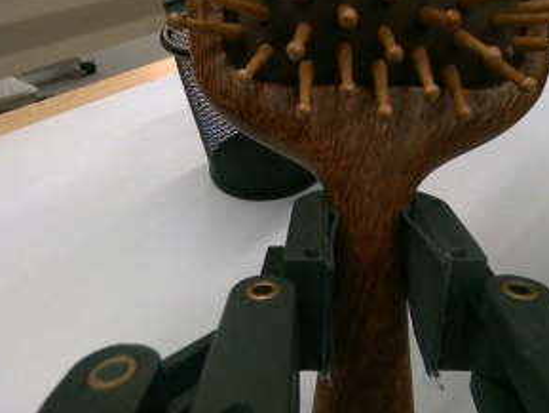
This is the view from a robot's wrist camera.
Input: Work out how far point 52,383 is from the camera's viewpoint. Answer in mm. Return JSON.
Output: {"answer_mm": 195}
Input: Say the depth of point 111,389. Answer in mm. Return JSON.
Output: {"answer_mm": 57}
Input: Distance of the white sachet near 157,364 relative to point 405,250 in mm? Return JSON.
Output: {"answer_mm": null}
